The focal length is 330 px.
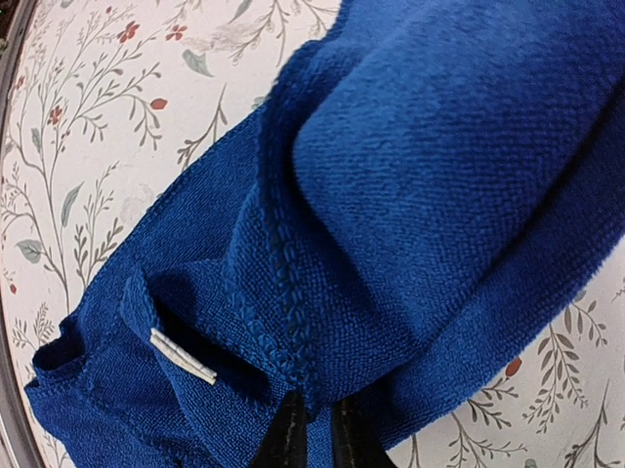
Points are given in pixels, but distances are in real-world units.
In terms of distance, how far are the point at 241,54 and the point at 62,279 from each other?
16.1cm

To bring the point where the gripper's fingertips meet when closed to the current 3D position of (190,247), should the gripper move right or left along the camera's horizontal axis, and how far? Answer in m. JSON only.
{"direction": "left", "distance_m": 0.054}

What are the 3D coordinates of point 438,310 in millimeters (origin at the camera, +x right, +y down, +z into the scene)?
(30, 19, 75)

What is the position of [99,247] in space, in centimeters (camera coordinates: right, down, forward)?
(-11.3, 0.8, 15.0)

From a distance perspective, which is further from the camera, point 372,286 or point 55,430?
point 55,430

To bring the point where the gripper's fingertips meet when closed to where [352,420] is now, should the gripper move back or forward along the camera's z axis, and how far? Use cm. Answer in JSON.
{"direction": "back", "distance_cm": 2.3}

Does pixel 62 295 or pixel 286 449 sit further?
pixel 62 295

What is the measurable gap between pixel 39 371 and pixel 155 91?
0.168 meters

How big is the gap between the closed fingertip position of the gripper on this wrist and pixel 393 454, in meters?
0.059

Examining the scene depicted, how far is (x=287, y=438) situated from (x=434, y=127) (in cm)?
7.3

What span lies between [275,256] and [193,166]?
8.6 centimetres

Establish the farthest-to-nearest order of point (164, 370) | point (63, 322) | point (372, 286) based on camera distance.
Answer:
1. point (63, 322)
2. point (164, 370)
3. point (372, 286)

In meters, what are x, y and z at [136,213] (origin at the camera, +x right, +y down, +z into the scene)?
(-0.089, -0.009, 0.150)

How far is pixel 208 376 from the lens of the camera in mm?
102

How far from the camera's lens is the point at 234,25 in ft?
0.538

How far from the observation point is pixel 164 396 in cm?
12.5

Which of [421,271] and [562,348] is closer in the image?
[421,271]

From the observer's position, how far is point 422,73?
6.2cm

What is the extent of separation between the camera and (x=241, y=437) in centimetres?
10.3

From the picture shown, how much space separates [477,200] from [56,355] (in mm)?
200

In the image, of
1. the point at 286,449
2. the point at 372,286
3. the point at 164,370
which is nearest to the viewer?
the point at 286,449

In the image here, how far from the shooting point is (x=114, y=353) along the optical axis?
12.9 cm

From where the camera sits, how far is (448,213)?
0.066 m

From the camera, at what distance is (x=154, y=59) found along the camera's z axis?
0.167 metres

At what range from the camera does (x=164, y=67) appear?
165 millimetres

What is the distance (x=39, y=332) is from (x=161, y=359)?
117 millimetres

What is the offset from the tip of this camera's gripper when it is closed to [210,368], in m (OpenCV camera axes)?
(-0.037, -0.005, 0.012)
